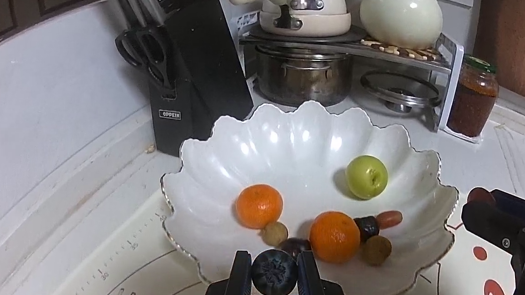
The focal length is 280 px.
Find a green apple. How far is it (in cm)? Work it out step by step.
Pixel: (366, 174)
Opposite edges: (359, 156), (373, 196)
Apparent size = √((373 − 359)² + (196 − 156)²) = 42 px
Actual size ≈ 4.7 cm
Depth = focal length × actual size ÷ apparent size = 280 × 4.7 ÷ 42 = 31.3 cm
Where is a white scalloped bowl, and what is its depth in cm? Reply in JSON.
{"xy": [300, 151], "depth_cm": 36.6}
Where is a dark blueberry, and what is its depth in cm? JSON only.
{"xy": [273, 268], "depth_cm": 11.5}
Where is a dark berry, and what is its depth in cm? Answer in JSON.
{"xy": [293, 245], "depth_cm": 24.1}
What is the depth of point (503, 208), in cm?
12.1
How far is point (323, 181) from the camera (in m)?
0.34
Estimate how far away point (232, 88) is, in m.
0.41
